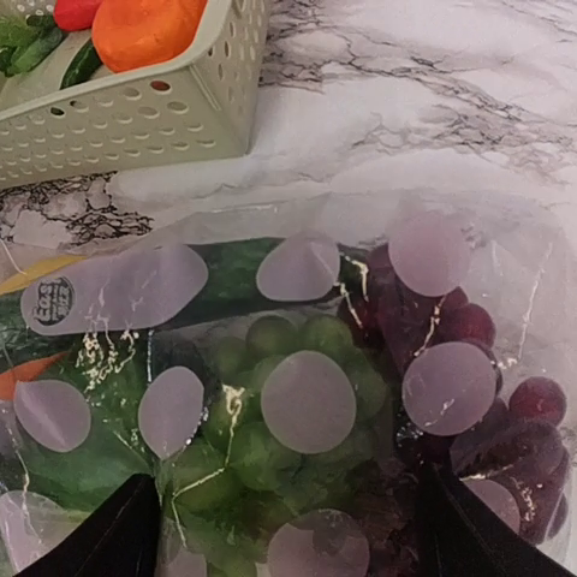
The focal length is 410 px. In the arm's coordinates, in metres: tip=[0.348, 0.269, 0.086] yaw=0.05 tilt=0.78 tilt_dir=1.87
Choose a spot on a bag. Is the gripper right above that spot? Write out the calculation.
Bag: pixel (316, 367)
Spot straight below the gripper: (288, 492)
Error right in the image ≈ 0.009 m
Error up in the image ≈ 0.031 m
Image right, in the arm's axes = (cos(yaw), sin(yaw)) = (cos(0.05), sin(0.05)) = (0.999, 0.050)
Image up, in the arm's axes = (-sin(yaw), cos(yaw)) = (-0.050, 0.999)
Move = error right × image right + error up × image up = 0.009 × (0.999, 0.050) + 0.031 × (-0.050, 0.999) = (0.007, 0.031) m
New position = tip + move = (0.348, 0.269) + (0.007, 0.031) = (0.355, 0.300) m
Length of the move = √(0.007² + 0.031²) = 0.032 m
Lined up (within 0.02 m)? 0.032 ≥ 0.02, so no
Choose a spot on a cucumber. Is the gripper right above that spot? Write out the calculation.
Cucumber: pixel (87, 60)
Spot straight below the gripper: (288, 492)
Error right in the image ≈ -0.160 m
Error up in the image ≈ 0.252 m
Image right, in the arm's axes = (cos(yaw), sin(yaw)) = (cos(0.05), sin(0.05)) = (0.999, 0.050)
Image up, in the arm's axes = (-sin(yaw), cos(yaw)) = (-0.050, 0.999)
Move = error right × image right + error up × image up = -0.160 × (0.999, 0.050) + 0.252 × (-0.050, 0.999) = (-0.172, 0.244) m
New position = tip + move = (0.348, 0.269) + (-0.172, 0.244) = (0.176, 0.513) m
Length of the move = √((-0.172)² + 0.244²) = 0.299 m
Lined up (within 0.02 m)? 0.299 ≥ 0.02, so no
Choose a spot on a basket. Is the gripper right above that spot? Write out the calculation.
Basket: pixel (185, 108)
Spot straight below the gripper: (288, 492)
Error right in the image ≈ -0.049 m
Error up in the image ≈ 0.143 m
Image right, in the arm's axes = (cos(yaw), sin(yaw)) = (cos(0.05), sin(0.05)) = (0.999, 0.050)
Image up, in the arm's axes = (-sin(yaw), cos(yaw)) = (-0.050, 0.999)
Move = error right × image right + error up × image up = -0.049 × (0.999, 0.050) + 0.143 × (-0.050, 0.999) = (-0.056, 0.140) m
New position = tip + move = (0.348, 0.269) + (-0.056, 0.140) = (0.292, 0.409) m
Length of the move = √((-0.056)² + 0.140²) = 0.151 m
Lined up (within 0.02 m)? 0.151 ≥ 0.02, so no
